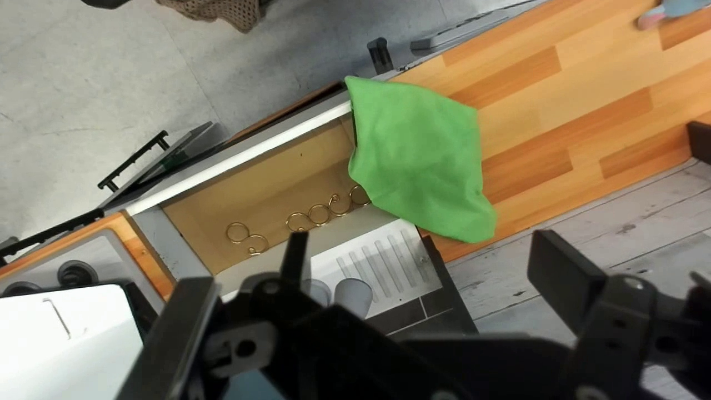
Of the cloth @ 416,150 and the surface at 368,348, the one with the larger depth is the cloth @ 416,150.
Between the surface at 372,129 and the surface at 446,22, the lens is nearest to the surface at 372,129.
The distance between the lens and the surface at 135,263 is 545 millimeters.
In camera coordinates, the surface at 420,172 has a depth of 503 millimeters.
Of the surface at 270,73 and the surface at 548,75, the camera is farther from the surface at 270,73.
The distance separating the surface at 372,129 and the cloth @ 416,150 is roughly 59 millimeters.
